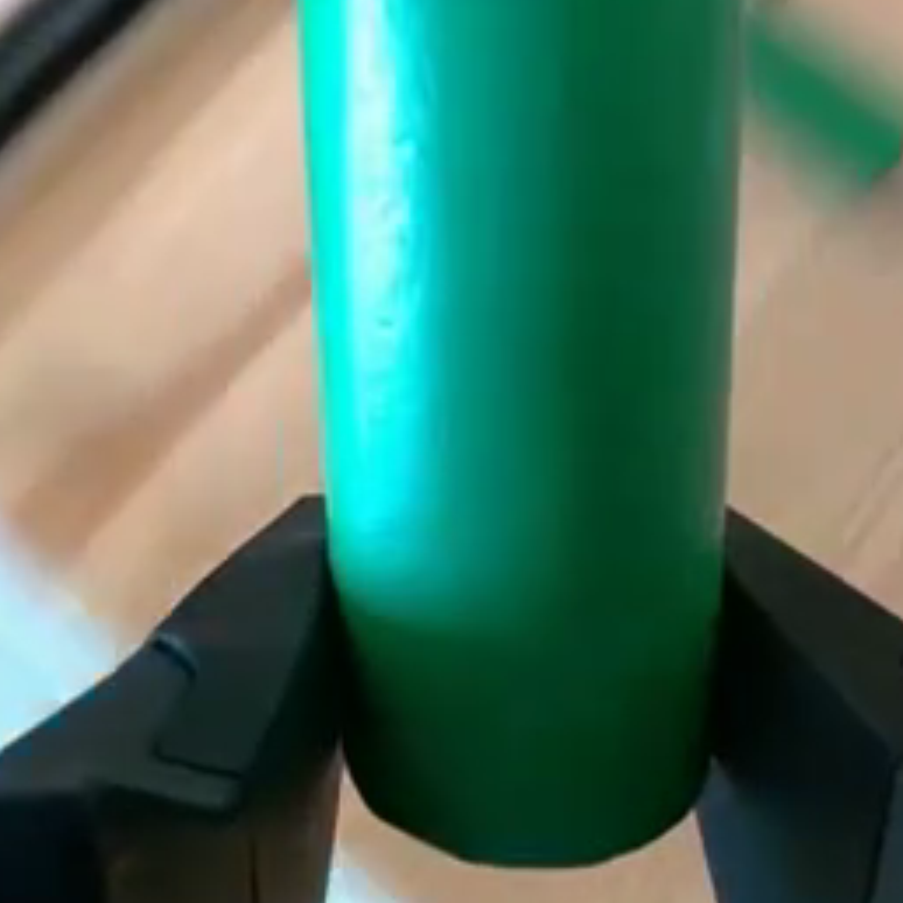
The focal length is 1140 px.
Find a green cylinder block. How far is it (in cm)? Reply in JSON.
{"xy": [523, 320], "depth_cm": 7.3}
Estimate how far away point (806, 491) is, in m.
0.275
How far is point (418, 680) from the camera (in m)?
0.081
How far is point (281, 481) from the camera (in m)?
0.284
